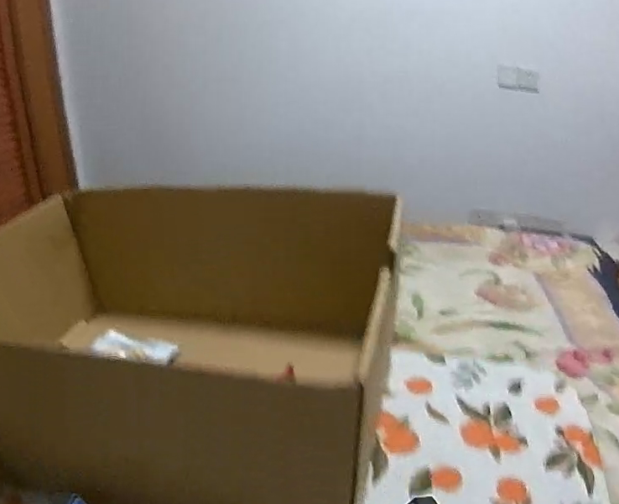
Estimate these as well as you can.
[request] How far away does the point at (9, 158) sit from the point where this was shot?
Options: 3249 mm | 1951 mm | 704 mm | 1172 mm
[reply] 1172 mm
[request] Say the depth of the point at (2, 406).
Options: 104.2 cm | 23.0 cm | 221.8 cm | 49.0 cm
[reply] 23.0 cm
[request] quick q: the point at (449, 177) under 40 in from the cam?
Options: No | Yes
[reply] No
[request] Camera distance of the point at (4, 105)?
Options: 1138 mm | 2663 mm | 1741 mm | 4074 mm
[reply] 1138 mm
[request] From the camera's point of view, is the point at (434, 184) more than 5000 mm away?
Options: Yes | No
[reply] No
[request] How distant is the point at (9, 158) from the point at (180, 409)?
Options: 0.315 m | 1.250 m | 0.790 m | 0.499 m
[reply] 1.250 m
